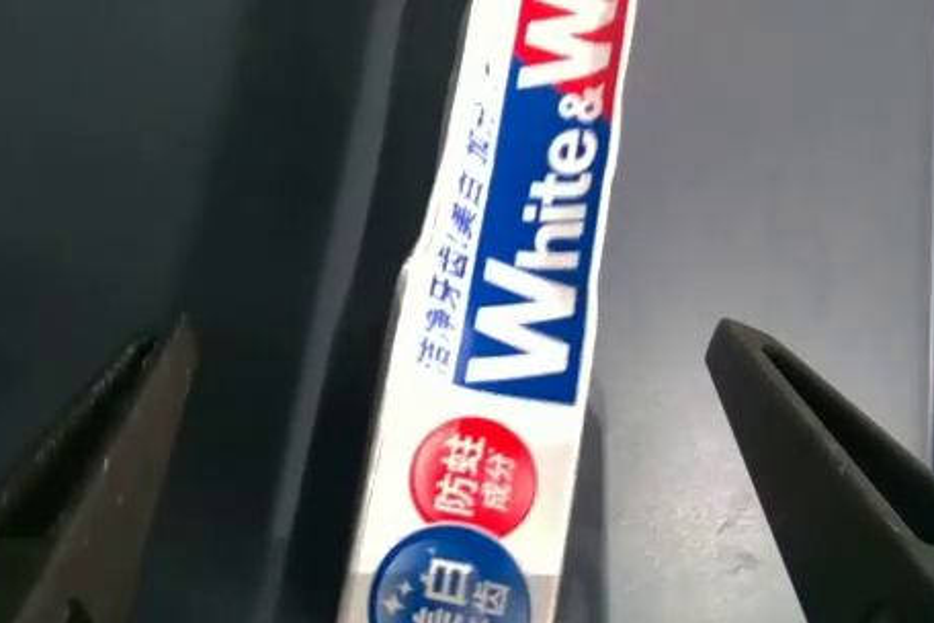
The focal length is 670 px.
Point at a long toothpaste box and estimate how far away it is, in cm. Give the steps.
Pixel: (461, 535)
Opposite edges: (392, 343), (588, 375)
Size in the image = √((588 − 392)² + (375 − 343)²) = 199 px
Physical size ≈ 3.6 cm
Depth = focal length × physical size / size in the image = 670 × 3.6 / 199 = 12.1 cm
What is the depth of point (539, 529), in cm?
11.5
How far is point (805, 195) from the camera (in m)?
0.172
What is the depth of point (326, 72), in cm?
18.2
